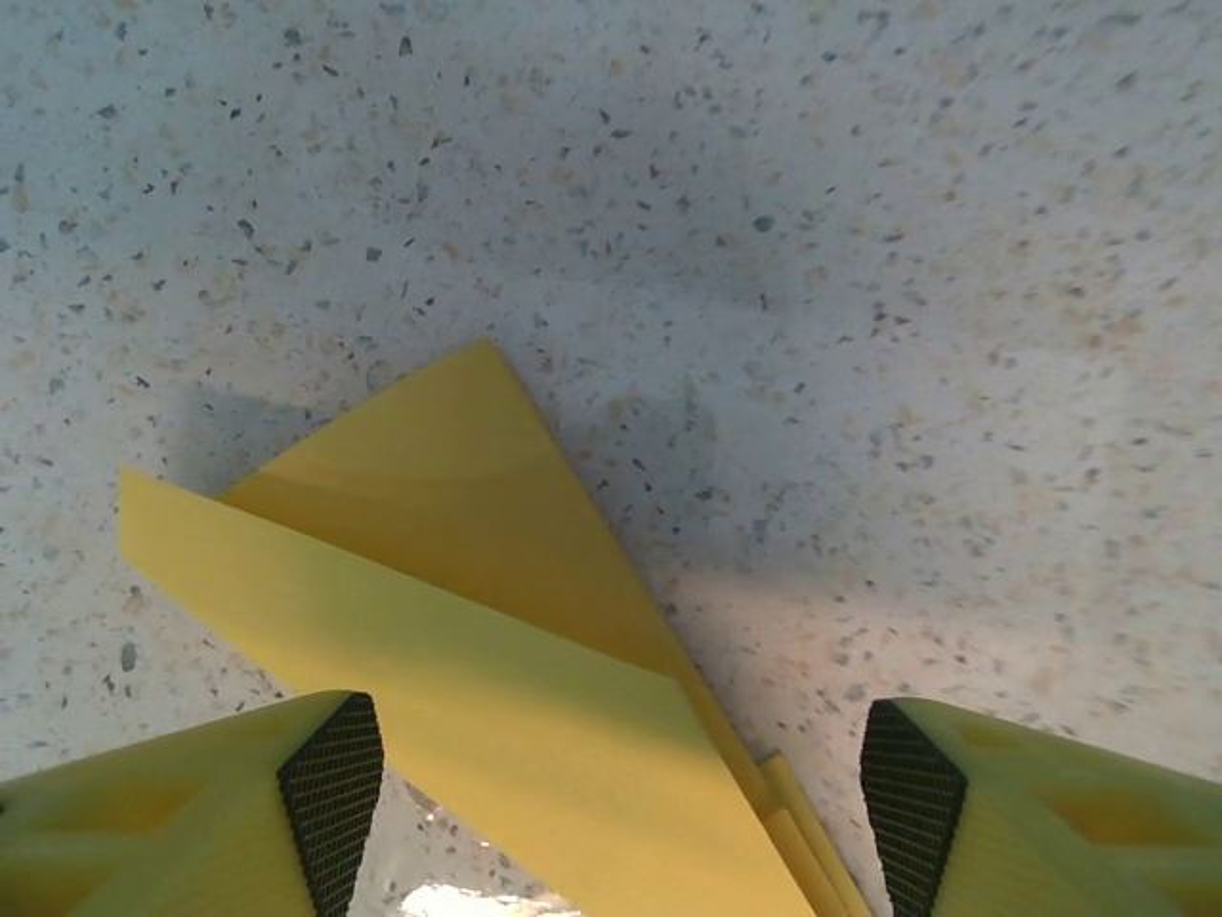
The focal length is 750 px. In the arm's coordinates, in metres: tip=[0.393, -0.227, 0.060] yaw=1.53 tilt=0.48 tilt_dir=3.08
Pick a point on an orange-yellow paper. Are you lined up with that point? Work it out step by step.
Orange-yellow paper: at (554, 715)
Where the gripper would land: (620, 687)
Error right in the image ≈ -0.011 m
Error up in the image ≈ -0.006 m
Image right, in the arm's axes = (cos(yaw), sin(yaw)) = (cos(1.53), sin(1.53)) = (0.041, 0.999)
Image up, in the arm's axes = (-sin(yaw), cos(yaw)) = (-0.999, 0.041)
Move = error right × image right + error up × image up = -0.011 × (0.041, 0.999) + (-0.006) × (-0.999, 0.041) = (0.006, -0.011) m
Target = tip + move = (0.393, -0.227) + (0.006, -0.011) = (0.399, -0.238) m
Distance to move = √(0.006² + (-0.011)²) = 0.013 m
Lined up (within 0.02 m)? 0.013 < 0.02, so yes
